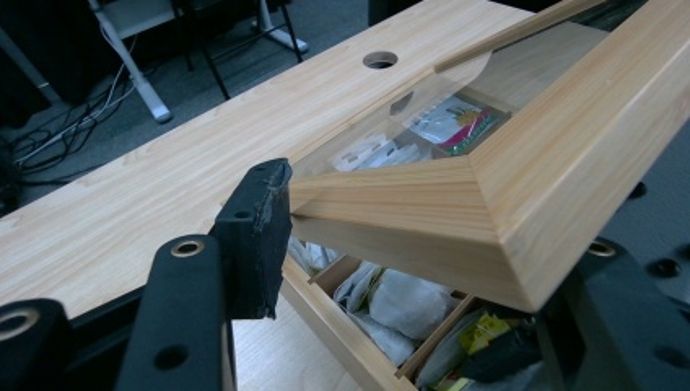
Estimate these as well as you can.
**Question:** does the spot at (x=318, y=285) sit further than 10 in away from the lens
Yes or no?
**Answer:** no

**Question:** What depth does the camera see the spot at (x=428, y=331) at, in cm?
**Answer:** 20.6 cm or so.

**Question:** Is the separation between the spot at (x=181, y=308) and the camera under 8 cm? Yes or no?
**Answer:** yes

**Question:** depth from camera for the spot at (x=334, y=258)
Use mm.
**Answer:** Its depth is about 217 mm.

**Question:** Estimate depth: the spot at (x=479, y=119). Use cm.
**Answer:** 29.0 cm, roughly.

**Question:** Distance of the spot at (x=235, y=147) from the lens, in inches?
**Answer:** 16.1 in or so.

